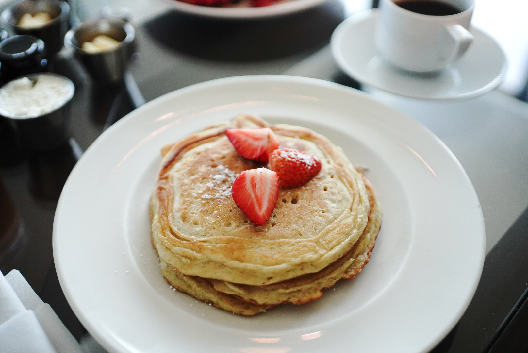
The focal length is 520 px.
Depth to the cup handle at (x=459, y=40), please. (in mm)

Roughly 423mm.

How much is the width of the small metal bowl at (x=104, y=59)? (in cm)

Around 5.9cm, I'd say.

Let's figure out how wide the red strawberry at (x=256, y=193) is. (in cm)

Roughly 2.9cm.

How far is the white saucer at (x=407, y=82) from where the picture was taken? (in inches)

Roughly 18.3in.

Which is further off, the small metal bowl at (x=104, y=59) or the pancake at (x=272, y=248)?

That's the small metal bowl.

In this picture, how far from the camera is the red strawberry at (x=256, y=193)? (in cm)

The red strawberry at (x=256, y=193) sits about 32.7cm away.

